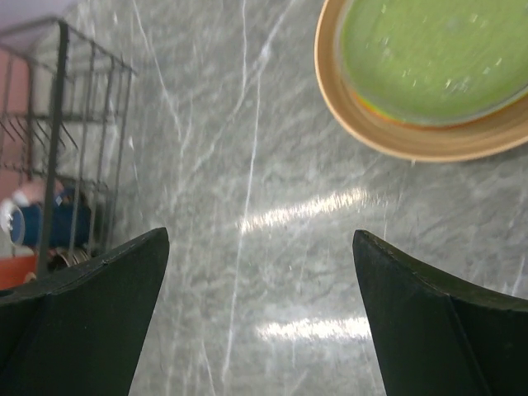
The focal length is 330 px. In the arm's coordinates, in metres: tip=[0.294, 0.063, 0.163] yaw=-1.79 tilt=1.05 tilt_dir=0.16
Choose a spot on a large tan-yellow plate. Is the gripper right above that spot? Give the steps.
Large tan-yellow plate: pixel (496, 134)
Spot straight below the gripper: (363, 228)
Gap right in the picture ≈ 0.096 m
Gap up in the picture ≈ 0.064 m
Picture right, in the arm's axes = (cos(yaw), sin(yaw)) = (cos(-1.79), sin(-1.79)) = (-0.217, -0.976)
Picture up, in the arm's axes = (-sin(yaw), cos(yaw)) = (0.976, -0.217)
Move = gap right × picture right + gap up × picture up = 0.096 × (-0.217, -0.976) + 0.064 × (0.976, -0.217) = (0.042, -0.108) m
New position = tip + move = (0.294, 0.063) + (0.042, -0.108) = (0.336, -0.045) m
Distance to move = √(0.042² + (-0.108)²) = 0.116 m
Lined up (within 0.02 m)? 0.116 ≥ 0.02, so no
